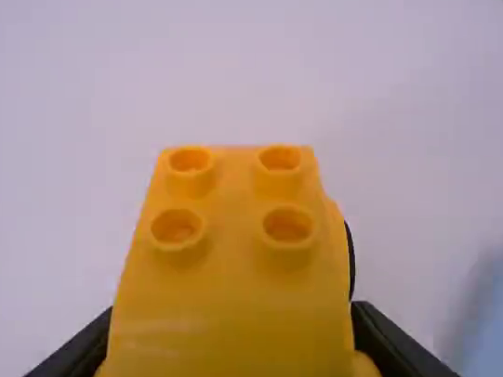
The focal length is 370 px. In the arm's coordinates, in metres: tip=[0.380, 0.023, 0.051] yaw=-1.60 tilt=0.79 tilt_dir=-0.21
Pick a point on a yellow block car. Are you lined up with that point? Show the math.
Yellow block car: at (231, 280)
Going straight down, the gripper lands at: (243, 324)
Error right in the picture ~ -0.008 m
Error up in the picture ~ 0.008 m
Picture right, in the arm's axes = (cos(yaw), sin(yaw)) = (cos(-1.60), sin(-1.60)) = (-0.029, -1.000)
Picture up, in the arm's axes = (-sin(yaw), cos(yaw)) = (1.000, -0.029)
Move = error right * picture right + error up * picture up = -0.008 * (-0.029, -1.000) + 0.008 * (1.000, -0.029) = (0.008, 0.008) m
Target = tip + move = (0.380, 0.023) + (0.008, 0.008) = (0.388, 0.031) m
Distance to move = sqrt(0.008**2 + 0.008**2) = 0.011 m
Lined up (within 0.02 m)? 0.011 < 0.02, so yes
